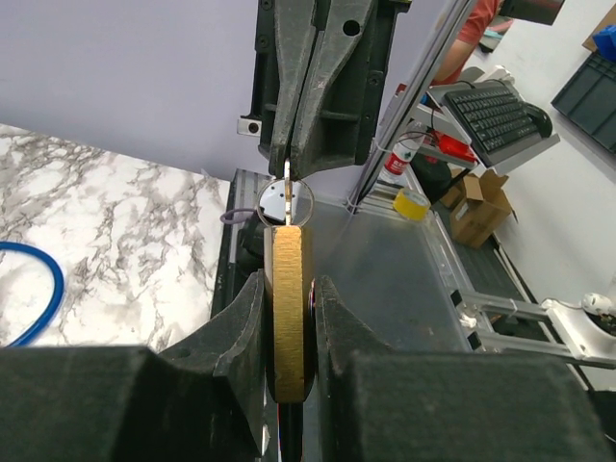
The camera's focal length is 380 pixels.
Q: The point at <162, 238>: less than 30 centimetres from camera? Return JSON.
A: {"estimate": false}
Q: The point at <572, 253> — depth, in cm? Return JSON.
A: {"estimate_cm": 224.1}
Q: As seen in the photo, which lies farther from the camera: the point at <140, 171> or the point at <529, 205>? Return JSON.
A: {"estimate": "point at <529, 205>"}
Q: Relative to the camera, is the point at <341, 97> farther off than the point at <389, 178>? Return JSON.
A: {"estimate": false}
